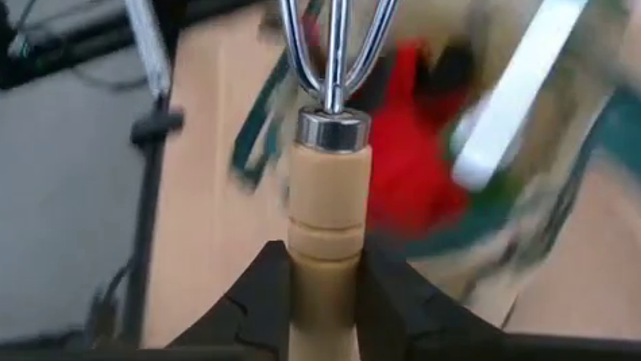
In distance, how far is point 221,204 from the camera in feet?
1.212

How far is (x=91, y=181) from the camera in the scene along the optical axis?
1.657 m

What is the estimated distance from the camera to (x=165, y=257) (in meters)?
0.354

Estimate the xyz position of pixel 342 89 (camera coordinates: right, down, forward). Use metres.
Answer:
(0.004, -0.018, 0.091)

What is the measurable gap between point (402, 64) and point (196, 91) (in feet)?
1.006

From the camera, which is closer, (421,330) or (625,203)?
(421,330)

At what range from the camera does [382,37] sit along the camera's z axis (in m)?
0.089

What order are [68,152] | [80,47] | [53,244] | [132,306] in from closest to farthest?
[132,306] < [80,47] < [53,244] < [68,152]

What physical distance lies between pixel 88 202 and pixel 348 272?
175.2 centimetres

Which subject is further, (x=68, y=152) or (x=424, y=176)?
(x=68, y=152)

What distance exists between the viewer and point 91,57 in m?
0.557

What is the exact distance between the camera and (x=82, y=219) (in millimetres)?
1553

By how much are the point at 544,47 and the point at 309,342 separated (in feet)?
0.463

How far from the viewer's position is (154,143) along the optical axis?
0.435 meters

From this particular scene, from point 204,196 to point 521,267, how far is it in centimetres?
26.6

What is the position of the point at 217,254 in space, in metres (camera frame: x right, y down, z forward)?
(-0.082, 0.059, 0.342)

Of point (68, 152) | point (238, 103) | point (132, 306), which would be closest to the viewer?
point (132, 306)

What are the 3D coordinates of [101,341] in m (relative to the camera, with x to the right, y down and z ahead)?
(-0.147, 0.108, 0.279)

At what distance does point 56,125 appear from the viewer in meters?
1.939

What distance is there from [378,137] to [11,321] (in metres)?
1.652

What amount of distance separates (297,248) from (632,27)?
0.397 metres

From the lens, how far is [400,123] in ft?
0.668

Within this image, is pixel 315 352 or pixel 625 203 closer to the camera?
pixel 315 352
